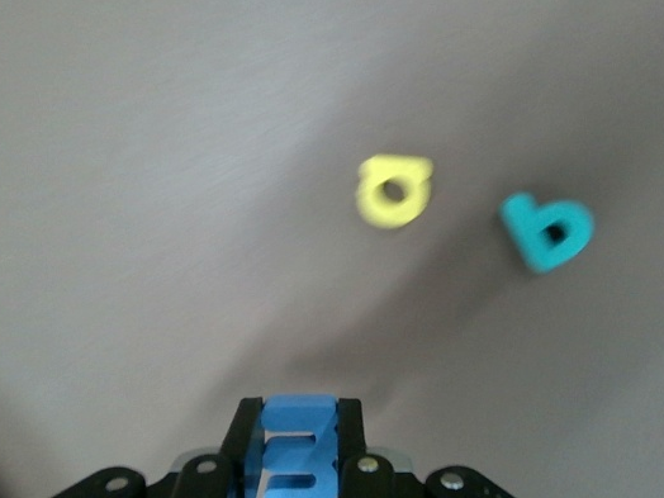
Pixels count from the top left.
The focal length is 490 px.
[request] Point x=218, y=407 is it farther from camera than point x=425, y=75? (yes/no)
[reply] Yes.
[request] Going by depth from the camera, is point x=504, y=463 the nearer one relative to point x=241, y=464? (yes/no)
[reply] No.
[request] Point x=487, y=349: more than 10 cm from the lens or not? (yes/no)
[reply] Yes.
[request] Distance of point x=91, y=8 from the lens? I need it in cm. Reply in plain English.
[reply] The camera is separated from point x=91, y=8 by 18.0 cm.
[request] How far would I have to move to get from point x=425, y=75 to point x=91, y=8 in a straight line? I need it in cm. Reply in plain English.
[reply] Straight-line distance, point x=425, y=75 to point x=91, y=8: 12.7 cm.
